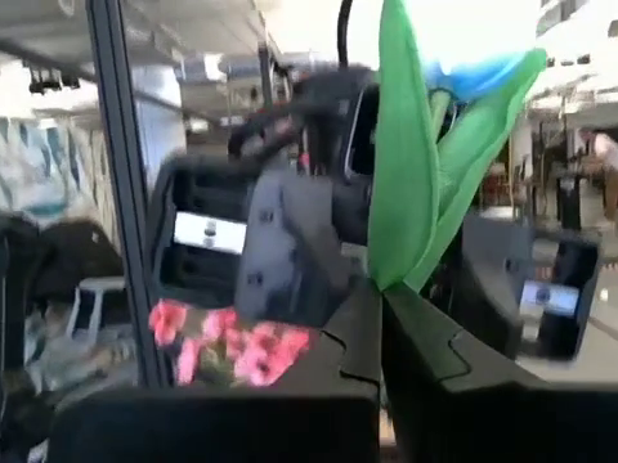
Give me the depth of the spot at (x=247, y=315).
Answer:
Around 6.3in.
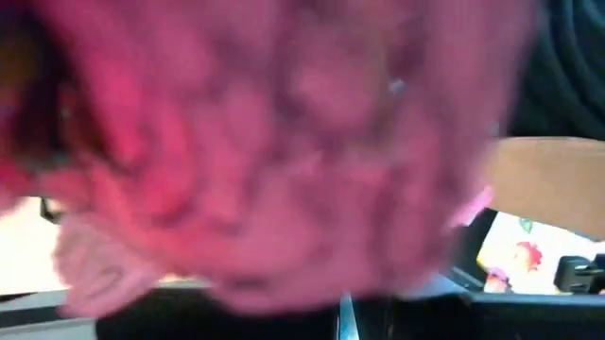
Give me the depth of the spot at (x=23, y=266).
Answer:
Around 12.5in.
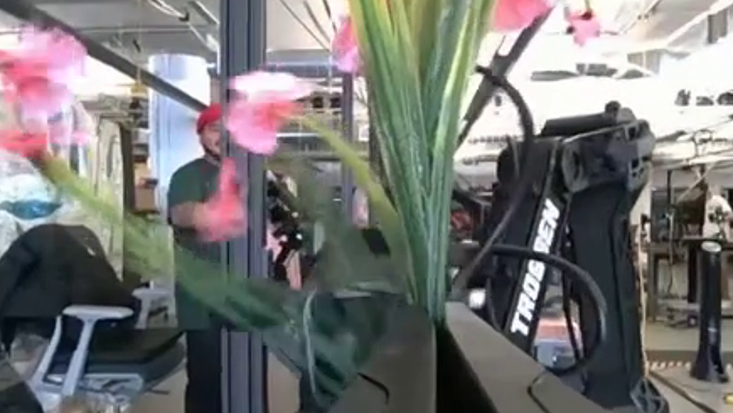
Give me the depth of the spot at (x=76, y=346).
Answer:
Around 85.7in.
